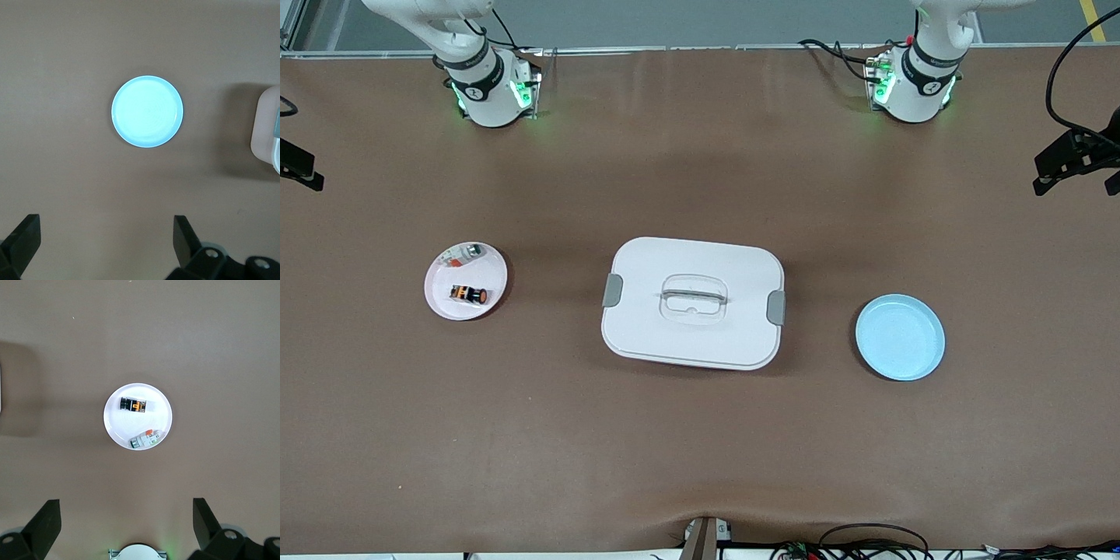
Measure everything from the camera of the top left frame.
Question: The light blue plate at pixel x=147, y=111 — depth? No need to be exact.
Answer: 60 centimetres

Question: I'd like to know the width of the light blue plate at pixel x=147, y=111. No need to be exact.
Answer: 19 centimetres

